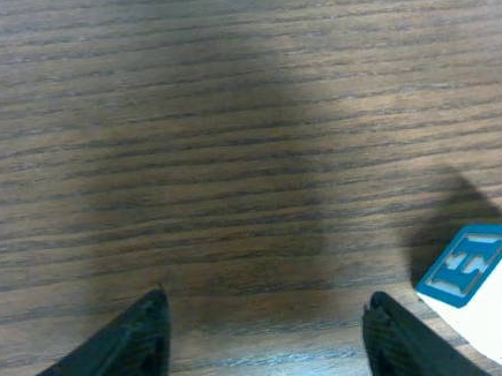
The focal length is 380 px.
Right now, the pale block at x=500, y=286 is sixty-two millimetres from the gripper tips.
